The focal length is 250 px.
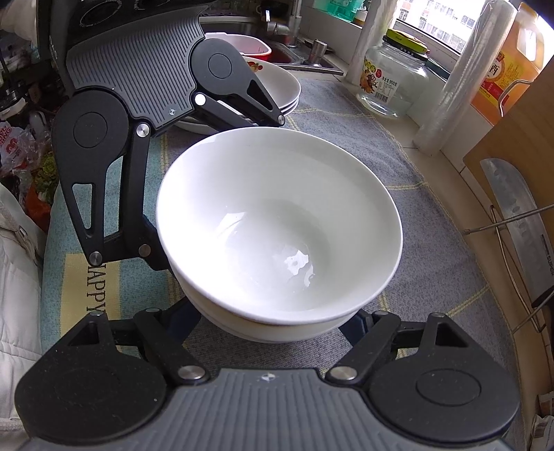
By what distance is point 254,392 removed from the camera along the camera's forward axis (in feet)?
0.157

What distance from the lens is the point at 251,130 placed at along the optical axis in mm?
127

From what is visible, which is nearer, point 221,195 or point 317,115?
point 221,195

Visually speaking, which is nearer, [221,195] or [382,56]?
[221,195]

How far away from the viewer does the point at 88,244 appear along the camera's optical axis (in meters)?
0.102

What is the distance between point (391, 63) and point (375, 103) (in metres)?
0.080

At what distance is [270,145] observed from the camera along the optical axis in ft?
0.435

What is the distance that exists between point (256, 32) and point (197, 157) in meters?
0.944

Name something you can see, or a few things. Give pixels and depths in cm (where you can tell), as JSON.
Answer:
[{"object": "glass jar", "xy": [395, 83]}, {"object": "oil bottle", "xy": [512, 59]}, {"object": "plastic-wrap roll", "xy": [461, 80], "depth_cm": 22.5}]

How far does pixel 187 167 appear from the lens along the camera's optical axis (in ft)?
0.357

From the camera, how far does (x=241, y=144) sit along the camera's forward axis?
0.128 m

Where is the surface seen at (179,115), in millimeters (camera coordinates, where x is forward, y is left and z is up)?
(122, 48, 66)

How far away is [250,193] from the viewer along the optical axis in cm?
13.9

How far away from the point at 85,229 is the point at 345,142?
28.0cm

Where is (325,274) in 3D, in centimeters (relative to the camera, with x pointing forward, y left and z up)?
(12.6, -2.9, -1.8)

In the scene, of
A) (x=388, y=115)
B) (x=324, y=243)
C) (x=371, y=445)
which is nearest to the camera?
(x=371, y=445)

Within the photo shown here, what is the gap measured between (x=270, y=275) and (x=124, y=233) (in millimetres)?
78

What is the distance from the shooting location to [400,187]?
269 mm
